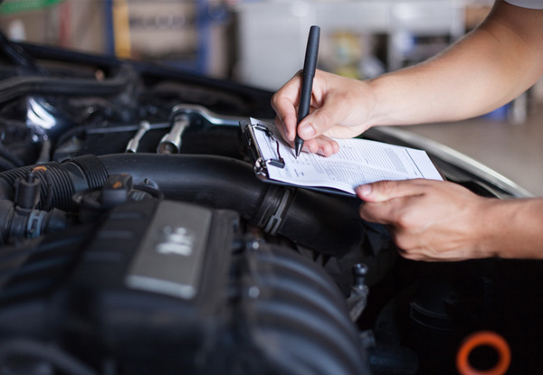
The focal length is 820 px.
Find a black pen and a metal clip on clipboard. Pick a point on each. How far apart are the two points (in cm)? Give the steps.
Black pen: pixel (307, 81), depth ≈ 96.0 cm
Metal clip on clipboard: pixel (258, 152), depth ≈ 89.8 cm
Offset in the image plane ≈ 10.2 cm
Depth offset = 96.0 − 89.8 = 6.2 cm
Straight-line distance = √(offset in the image plane² + depth offset²) = √(10.2² + 6.2²) = 11.9 cm
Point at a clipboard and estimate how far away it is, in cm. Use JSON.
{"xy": [332, 167], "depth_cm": 91.6}
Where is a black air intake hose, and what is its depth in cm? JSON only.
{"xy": [250, 197], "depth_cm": 90.8}
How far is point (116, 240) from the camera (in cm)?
66.9
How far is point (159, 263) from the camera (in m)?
0.646
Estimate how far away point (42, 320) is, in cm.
62.6
